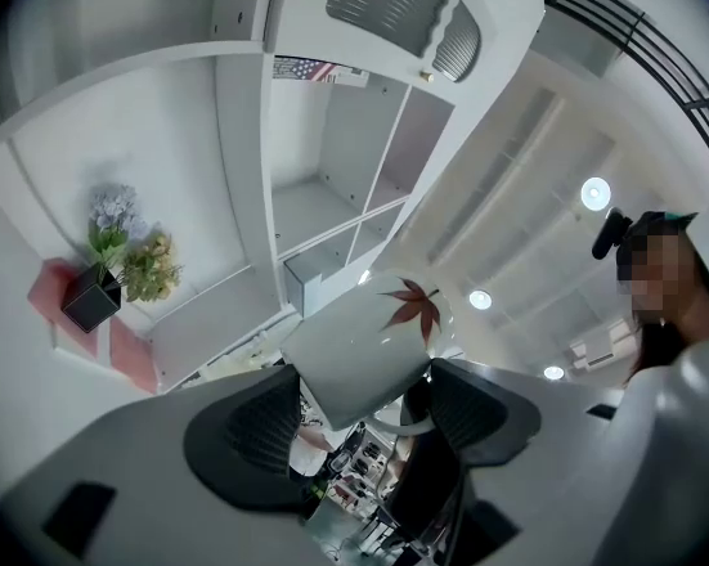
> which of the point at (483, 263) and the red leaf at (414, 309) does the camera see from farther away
The point at (483, 263).
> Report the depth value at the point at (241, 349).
1.21 m.
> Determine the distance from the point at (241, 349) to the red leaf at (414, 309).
1.44 m.
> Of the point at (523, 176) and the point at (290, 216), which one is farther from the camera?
The point at (523, 176).
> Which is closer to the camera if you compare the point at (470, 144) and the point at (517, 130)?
The point at (517, 130).
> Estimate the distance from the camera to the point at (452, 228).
5.08 m.
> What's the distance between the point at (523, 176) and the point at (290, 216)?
5.18 m.
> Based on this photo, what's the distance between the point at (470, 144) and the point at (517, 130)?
1.16 m.
